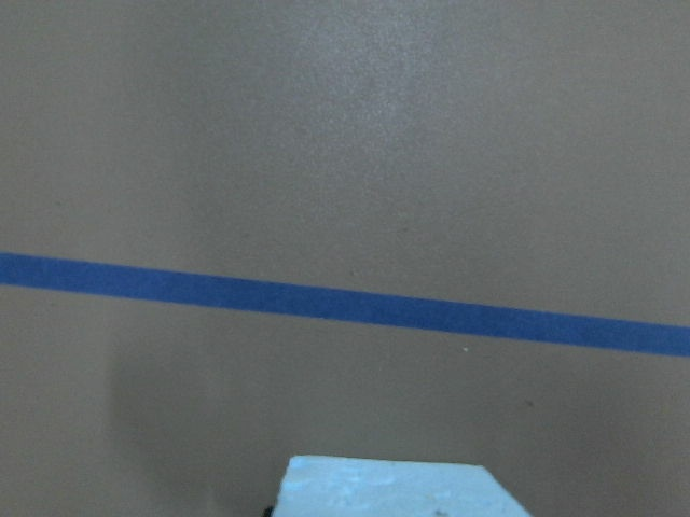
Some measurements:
Please tell me the depth of point [563, 357] as seen from the camera. (in centimetres)
Around 16.3 cm
Could you estimate how far point [123, 317] is from the camera, in centimetres?
Around 15.5 cm
Estimate the distance between the camera and point [372, 489]. (in centimetres)
Around 13.6 cm
From the camera, how far is point [160, 353], in centimetres?
Around 15.5 cm
Find the distance between point [672, 236] and the camera. (in centimetres)
Around 16.8 cm
Depth estimate for point [301, 133], please. (in centimetres)
Around 16.4 cm
Where along the depth axis is point [113, 395], counting from the camera, in centimetres?
Around 15.3 cm
